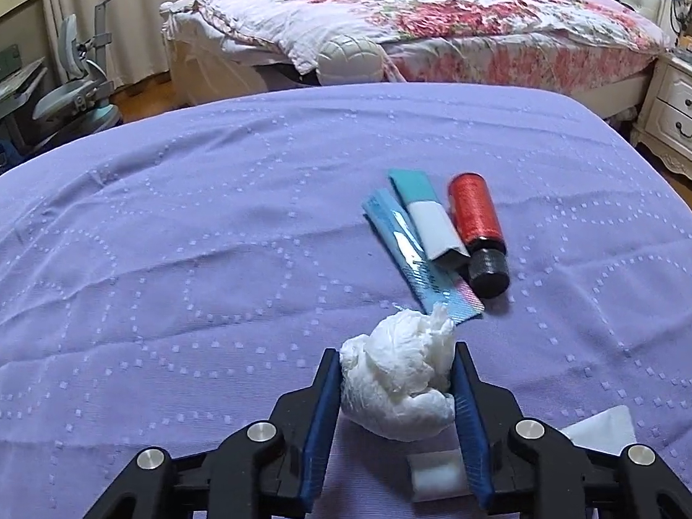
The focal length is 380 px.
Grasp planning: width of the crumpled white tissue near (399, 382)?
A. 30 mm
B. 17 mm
A.
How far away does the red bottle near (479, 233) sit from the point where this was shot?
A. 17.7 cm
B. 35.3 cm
A.
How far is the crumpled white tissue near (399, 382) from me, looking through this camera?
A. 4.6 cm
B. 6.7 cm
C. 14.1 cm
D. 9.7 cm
D.
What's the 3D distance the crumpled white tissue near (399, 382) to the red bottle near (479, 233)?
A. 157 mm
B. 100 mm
B.
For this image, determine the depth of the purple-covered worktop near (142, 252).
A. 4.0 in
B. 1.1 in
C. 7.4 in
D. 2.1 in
C.
